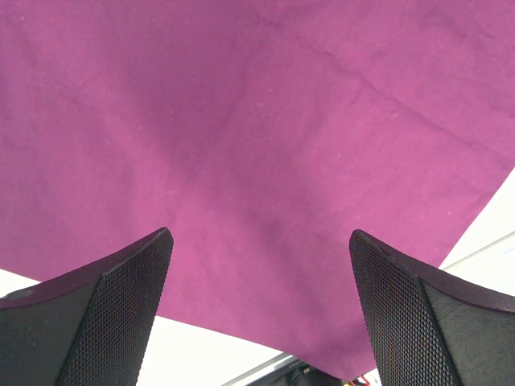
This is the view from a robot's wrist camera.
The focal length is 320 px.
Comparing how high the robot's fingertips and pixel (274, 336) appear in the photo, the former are higher.
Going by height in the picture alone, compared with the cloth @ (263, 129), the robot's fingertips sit lower.
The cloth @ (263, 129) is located 15.5 centimeters from the end effector's fingertips.
